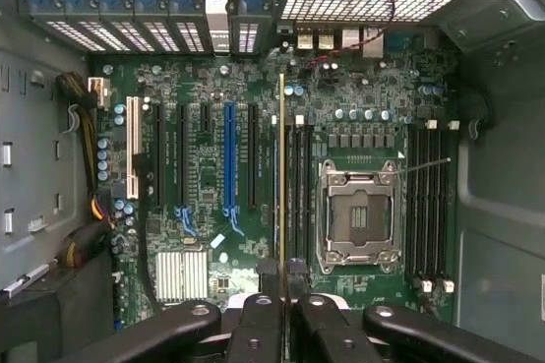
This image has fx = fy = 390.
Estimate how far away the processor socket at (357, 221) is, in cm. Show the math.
Real size: about 8.2 cm
Opposite edges: (357, 171), (358, 263)
Size in the image = sqrt((358 - 357)^2 + (263 - 171)^2) = 92 px
Distance from the camera = focal length * real size / size in the image = 390 * 8.2 / 92 = 34.8 cm
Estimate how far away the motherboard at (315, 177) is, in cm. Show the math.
Real size: about 31.8 cm
Opposite edges: (99, 181), (455, 176)
Size in the image = sqrt((455 - 99)^2 + (181 - 176)^2) = 356 px
Distance from the camera = focal length * real size / size in the image = 390 * 31.8 / 356 = 34.8 cm
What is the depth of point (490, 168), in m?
0.314
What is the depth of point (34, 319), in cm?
21.4
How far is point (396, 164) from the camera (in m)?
0.348
